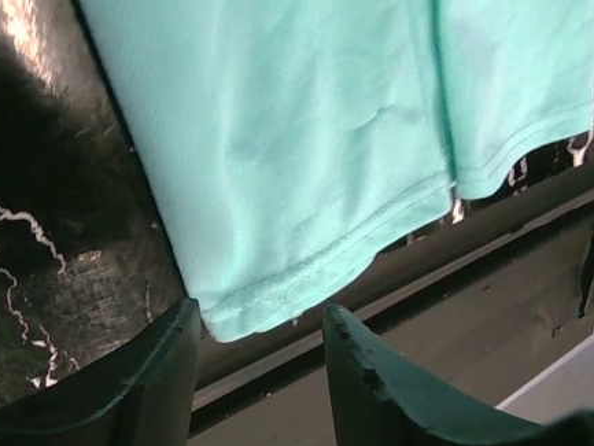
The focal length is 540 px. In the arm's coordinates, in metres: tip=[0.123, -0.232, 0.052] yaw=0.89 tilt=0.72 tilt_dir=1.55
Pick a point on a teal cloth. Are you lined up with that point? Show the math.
Teal cloth: at (307, 103)
Where the gripper would land if lowered straight down: (203, 268)
Error right in the image ≈ 0.041 m
Error up in the image ≈ 0.048 m
Image right, in the arm's axes = (cos(yaw), sin(yaw)) = (cos(0.89), sin(0.89)) = (0.629, 0.777)
Image up, in the arm's axes = (-sin(yaw), cos(yaw)) = (-0.777, 0.629)
Move = error right · image right + error up · image up = 0.041 · (0.629, 0.777) + 0.048 · (-0.777, 0.629) = (-0.012, 0.062) m
New position = tip + move = (0.123, -0.232) + (-0.012, 0.062) = (0.111, -0.170) m
Distance to move = √((-0.012)² + 0.062²) = 0.063 m
Lined up (within 0.02 m)? 0.063 ≥ 0.02, so no
